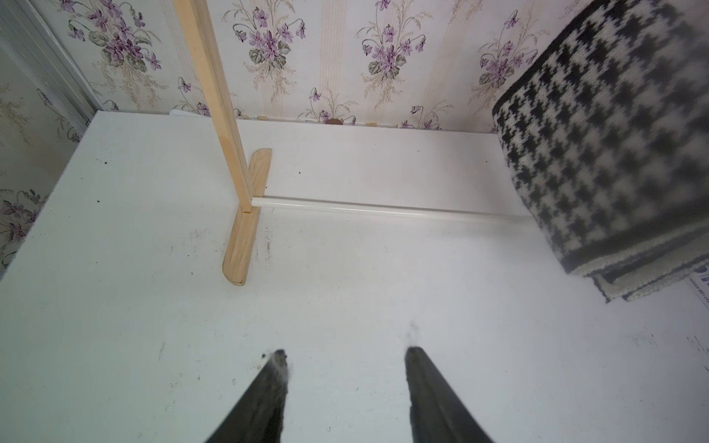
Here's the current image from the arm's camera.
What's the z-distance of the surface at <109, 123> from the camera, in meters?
approximately 0.425 meters
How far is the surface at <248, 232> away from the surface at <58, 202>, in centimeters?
approximately 26.5 centimeters
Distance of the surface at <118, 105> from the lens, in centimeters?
approximately 46.8 centimeters
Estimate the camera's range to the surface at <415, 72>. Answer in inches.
approximately 19.1 inches
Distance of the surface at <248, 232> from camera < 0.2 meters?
no
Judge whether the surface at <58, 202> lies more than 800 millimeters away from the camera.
no
